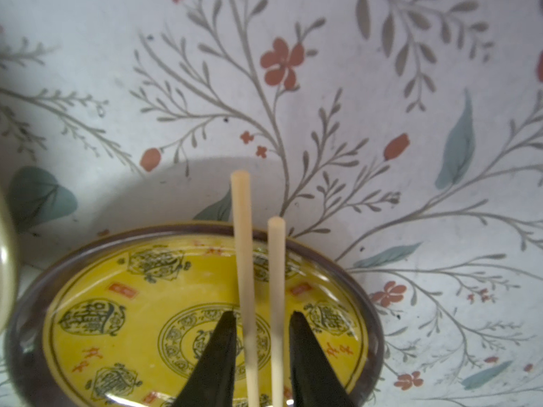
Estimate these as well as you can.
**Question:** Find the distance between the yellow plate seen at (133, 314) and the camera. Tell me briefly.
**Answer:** About 4.0 inches.

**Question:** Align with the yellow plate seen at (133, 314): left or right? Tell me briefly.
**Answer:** Left.

